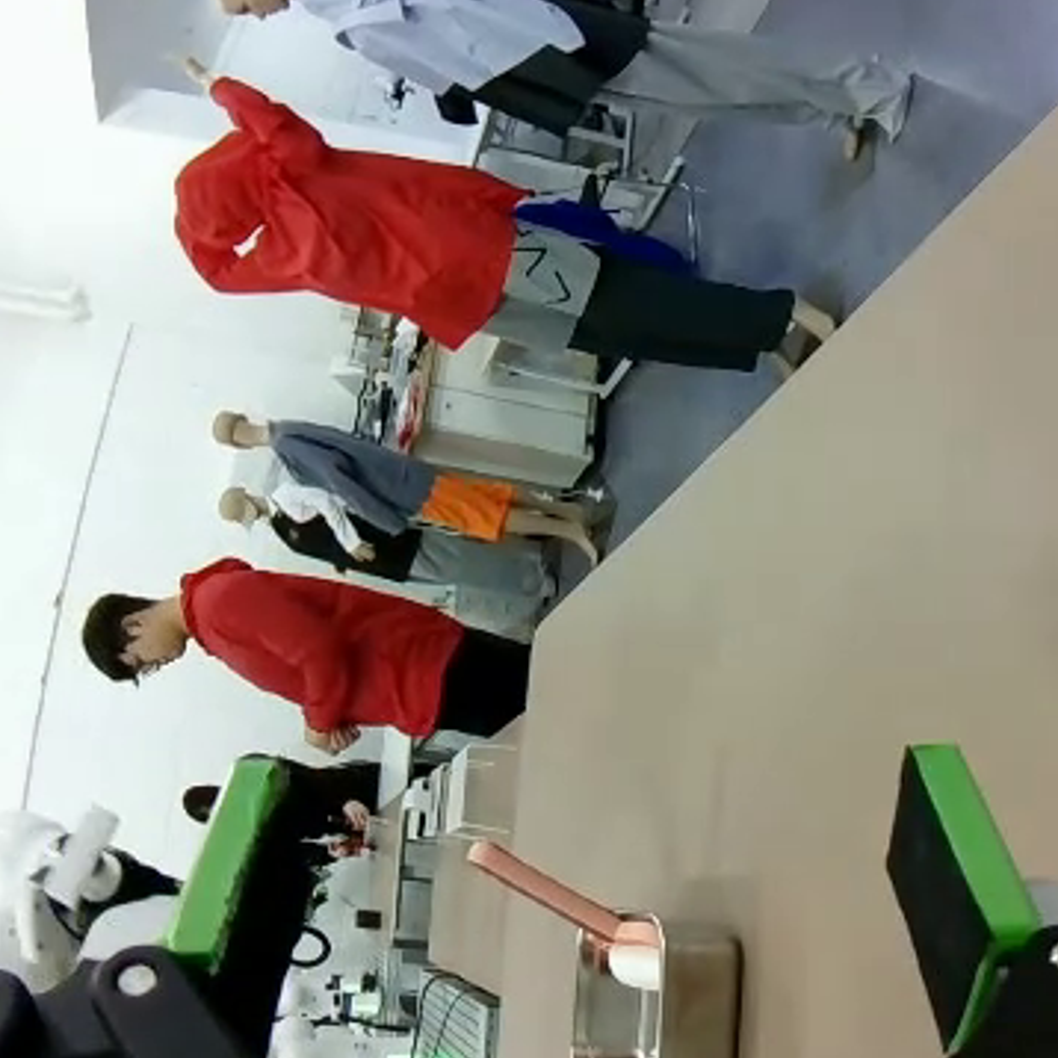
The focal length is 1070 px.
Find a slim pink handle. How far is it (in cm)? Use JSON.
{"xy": [542, 891], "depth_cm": 65.3}
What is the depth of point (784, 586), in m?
0.669
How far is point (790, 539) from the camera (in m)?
0.677
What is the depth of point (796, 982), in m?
0.544
